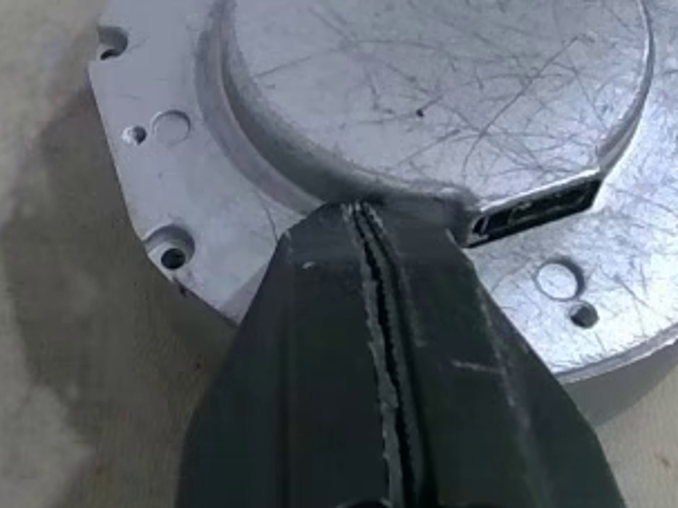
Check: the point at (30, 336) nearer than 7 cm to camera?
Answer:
no
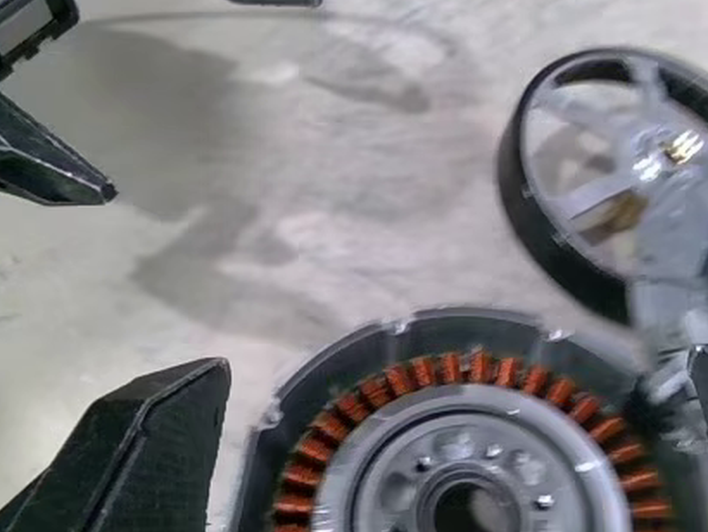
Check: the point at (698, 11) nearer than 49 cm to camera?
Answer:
yes
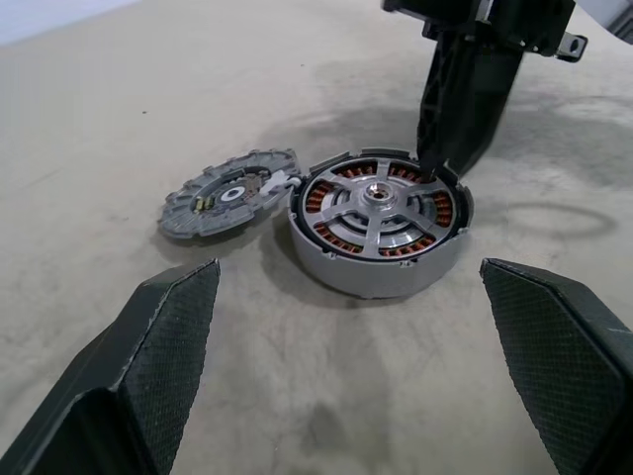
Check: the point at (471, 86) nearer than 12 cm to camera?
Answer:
no
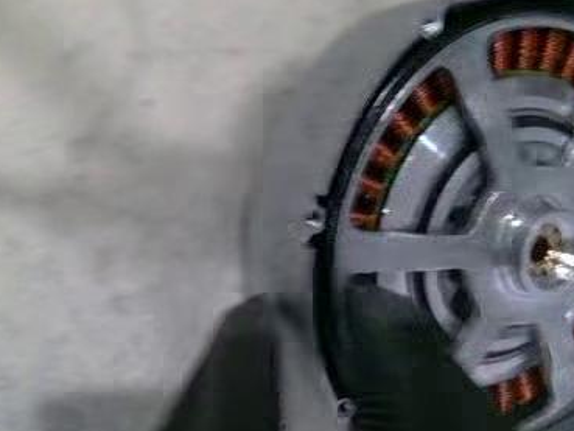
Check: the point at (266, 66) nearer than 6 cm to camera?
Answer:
no
